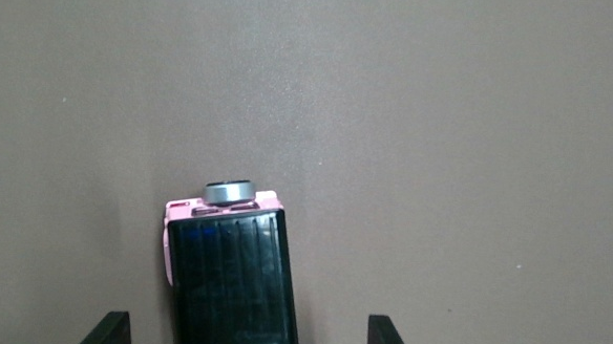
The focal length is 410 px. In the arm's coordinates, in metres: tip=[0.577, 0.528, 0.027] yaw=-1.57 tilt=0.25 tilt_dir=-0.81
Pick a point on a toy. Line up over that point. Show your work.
Toy: pixel (233, 312)
Where the gripper would land: (252, 323)
Error right in the image ≈ -0.008 m
Error up in the image ≈ 0.006 m
Image right, in the arm's axes = (cos(yaw), sin(yaw)) = (cos(-1.57), sin(-1.57)) = (0.001, -1.000)
Image up, in the arm's axes = (-sin(yaw), cos(yaw)) = (1.000, 0.001)
Move = error right × image right + error up × image up = -0.008 × (0.001, -1.000) + 0.006 × (1.000, 0.001) = (0.006, 0.008) m
New position = tip + move = (0.577, 0.528) + (0.006, 0.008) = (0.583, 0.536) m
Distance to move = √(0.006² + 0.008²) = 0.010 m
Lined up before the move (within 0.02 m)? 0.010 < 0.02, so yes
